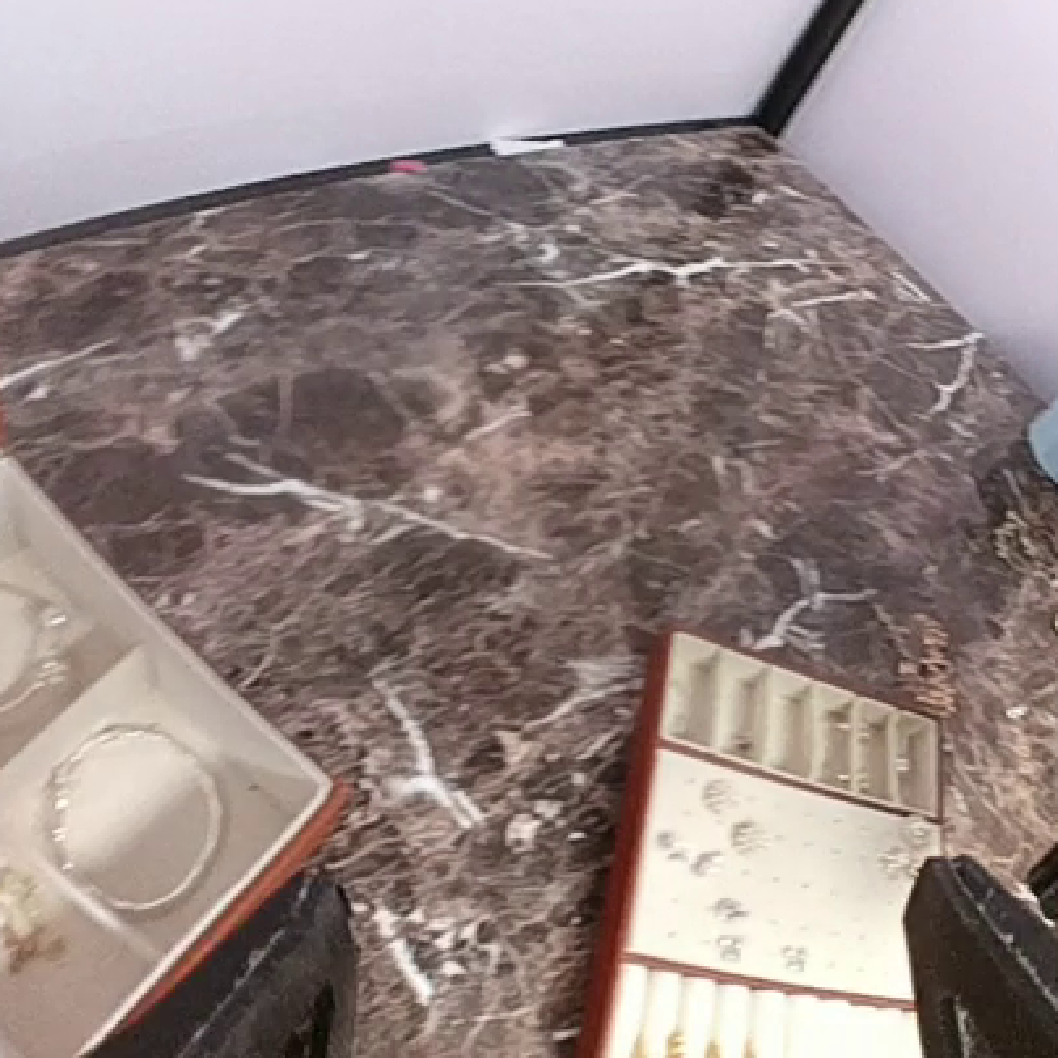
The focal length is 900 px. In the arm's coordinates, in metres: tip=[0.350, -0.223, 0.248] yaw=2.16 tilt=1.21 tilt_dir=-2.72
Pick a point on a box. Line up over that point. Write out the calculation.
Box: at (27, 766)
Going straight down, the gripper lands at: (353, 1037)
Gap right in the picture ≈ -0.125 m
Gap up in the picture ≈ 0.062 m
Picture right, in the arm's axes = (cos(yaw), sin(yaw)) = (cos(2.16), sin(2.16)) = (-0.556, 0.831)
Picture up, in the arm's axes = (-sin(yaw), cos(yaw)) = (-0.831, -0.556)
Move = gap right · picture right + gap up · picture up = -0.125 · (-0.556, 0.831) + 0.062 · (-0.831, -0.556) = (0.018, -0.138) m
Goal = tip + move = (0.350, -0.223) + (0.018, -0.138) = (0.368, -0.361) m
Distance to move = √(0.018² + (-0.138)²) = 0.139 m
Already lined up (within 0.02 m)? 0.139 ≥ 0.02, so no
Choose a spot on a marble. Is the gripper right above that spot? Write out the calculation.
Marble: at (436, 436)
Going straight down, the gripper lands at: (353, 1037)
Gap right in the picture ≈ -0.002 m
Gap up in the picture ≈ 0.277 m
Picture right, in the arm's axes = (cos(yaw), sin(yaw)) = (cos(2.16), sin(2.16)) = (-0.556, 0.831)
Picture up, in the arm's axes = (-sin(yaw), cos(yaw)) = (-0.831, -0.556)
Move = gap right · picture right + gap up · picture up = -0.002 · (-0.556, 0.831) + 0.277 · (-0.831, -0.556) = (-0.229, -0.156) m
Goal = tip + move = (0.350, -0.223) + (-0.229, -0.156) = (0.121, -0.379) m
Distance to move = √((-0.229)² + (-0.156)²) = 0.277 m
Lined up (within 0.02 m)? 0.277 ≥ 0.02, so no
